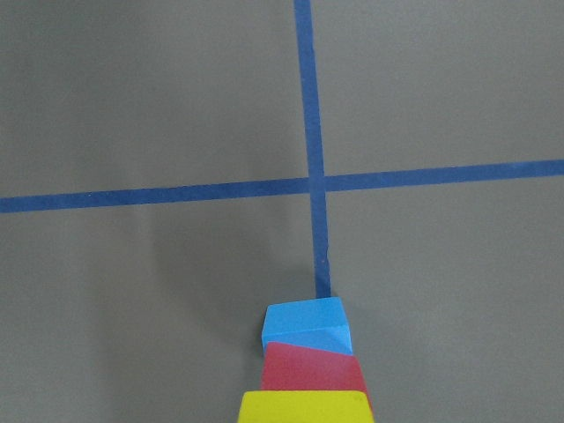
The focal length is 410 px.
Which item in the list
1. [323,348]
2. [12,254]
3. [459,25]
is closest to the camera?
[323,348]

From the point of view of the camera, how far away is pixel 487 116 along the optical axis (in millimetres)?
253

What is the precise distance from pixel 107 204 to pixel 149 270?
51mm

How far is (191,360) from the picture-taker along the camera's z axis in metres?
0.277

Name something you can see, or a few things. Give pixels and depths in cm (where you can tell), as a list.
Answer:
- red block (314, 370)
- yellow block (305, 407): 15.9 cm

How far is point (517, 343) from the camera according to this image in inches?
10.67

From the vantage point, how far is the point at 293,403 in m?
0.161

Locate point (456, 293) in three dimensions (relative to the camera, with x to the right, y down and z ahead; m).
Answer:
(0.114, 0.053, 0.268)

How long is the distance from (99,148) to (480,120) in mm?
241

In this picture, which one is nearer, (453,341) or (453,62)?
(453,62)

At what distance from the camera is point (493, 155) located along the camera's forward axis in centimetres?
25.6

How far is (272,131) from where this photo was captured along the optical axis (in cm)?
25.7

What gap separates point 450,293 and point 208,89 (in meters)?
0.204

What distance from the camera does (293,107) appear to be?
255 mm

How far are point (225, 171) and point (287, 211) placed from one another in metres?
0.048

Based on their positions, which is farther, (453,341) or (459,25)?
(453,341)

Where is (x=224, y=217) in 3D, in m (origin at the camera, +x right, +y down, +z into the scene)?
(-0.037, 0.003, 0.265)

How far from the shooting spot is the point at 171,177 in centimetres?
26.2
